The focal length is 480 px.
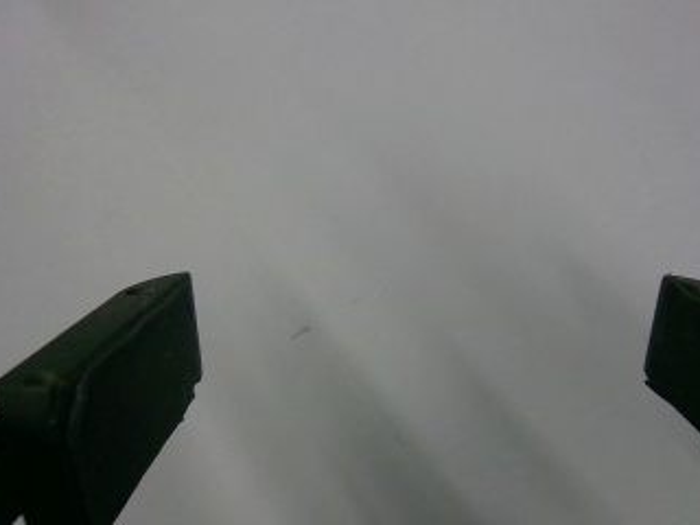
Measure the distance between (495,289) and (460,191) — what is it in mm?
38

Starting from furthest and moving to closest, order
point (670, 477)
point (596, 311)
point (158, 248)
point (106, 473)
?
point (158, 248) → point (596, 311) → point (670, 477) → point (106, 473)

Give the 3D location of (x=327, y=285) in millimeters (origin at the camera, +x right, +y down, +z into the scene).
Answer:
(-7, 7, 154)

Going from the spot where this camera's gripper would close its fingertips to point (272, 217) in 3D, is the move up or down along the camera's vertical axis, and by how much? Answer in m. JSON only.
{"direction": "up", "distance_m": 0.024}

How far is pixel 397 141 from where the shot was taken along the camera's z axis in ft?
0.573

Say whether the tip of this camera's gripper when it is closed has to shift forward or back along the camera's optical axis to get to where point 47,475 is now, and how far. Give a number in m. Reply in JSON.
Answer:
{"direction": "back", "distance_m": 0.053}

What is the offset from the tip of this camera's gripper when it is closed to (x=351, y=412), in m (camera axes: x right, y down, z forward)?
(-0.016, 0.035, 0.025)

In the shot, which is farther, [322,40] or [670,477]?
[322,40]

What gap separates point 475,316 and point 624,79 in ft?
0.374

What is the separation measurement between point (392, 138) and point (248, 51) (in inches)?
3.02

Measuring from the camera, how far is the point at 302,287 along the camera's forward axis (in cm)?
15.5

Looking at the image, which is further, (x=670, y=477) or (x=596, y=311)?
(x=596, y=311)

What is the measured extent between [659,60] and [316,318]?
0.166m

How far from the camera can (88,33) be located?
0.215 metres

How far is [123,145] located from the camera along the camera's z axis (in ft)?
0.614

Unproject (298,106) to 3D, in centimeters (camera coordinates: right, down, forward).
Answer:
(-2.0, -6.1, 18.6)

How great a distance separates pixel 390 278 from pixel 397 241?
0.014 meters

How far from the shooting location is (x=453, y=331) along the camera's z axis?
0.470 feet

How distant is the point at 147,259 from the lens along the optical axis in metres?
0.165

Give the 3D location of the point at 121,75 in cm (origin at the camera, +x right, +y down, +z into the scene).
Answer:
(-9.4, -7.8, 20.3)

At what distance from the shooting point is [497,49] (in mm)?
188

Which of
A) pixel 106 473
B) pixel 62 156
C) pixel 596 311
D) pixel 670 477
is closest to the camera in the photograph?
pixel 106 473

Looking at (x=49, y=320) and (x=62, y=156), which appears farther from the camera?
(x=62, y=156)

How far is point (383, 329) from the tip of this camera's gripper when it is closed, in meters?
0.037

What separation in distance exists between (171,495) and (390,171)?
121mm

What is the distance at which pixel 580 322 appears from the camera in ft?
0.459

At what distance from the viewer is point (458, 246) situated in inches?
6.09
